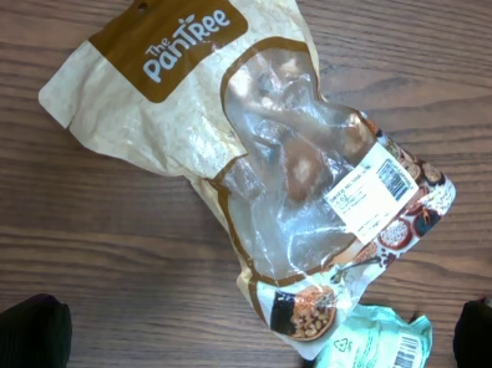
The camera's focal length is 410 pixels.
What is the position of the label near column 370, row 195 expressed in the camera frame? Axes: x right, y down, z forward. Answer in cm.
(6.4, 1.1, 23.3)
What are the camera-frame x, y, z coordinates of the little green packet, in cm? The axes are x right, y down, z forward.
(7.5, 11.4, 25.8)
